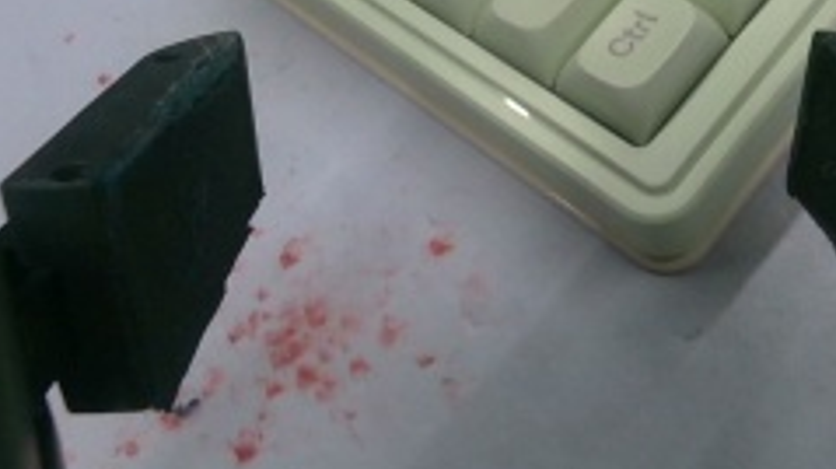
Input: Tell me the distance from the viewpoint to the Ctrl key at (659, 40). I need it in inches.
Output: Roughly 4.5 in from the viewpoint.
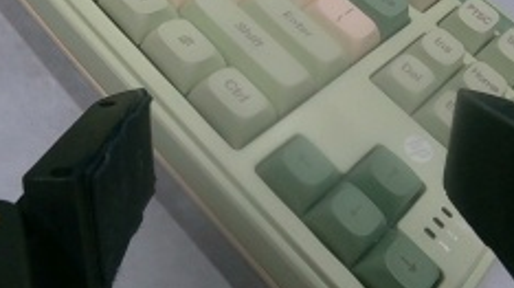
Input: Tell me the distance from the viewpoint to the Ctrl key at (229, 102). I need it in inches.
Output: Roughly 5.5 in from the viewpoint.
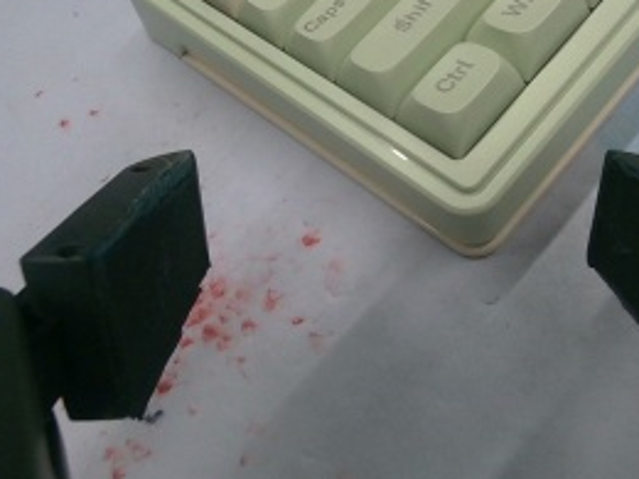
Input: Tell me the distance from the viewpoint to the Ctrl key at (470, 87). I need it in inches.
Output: Roughly 4.2 in from the viewpoint.
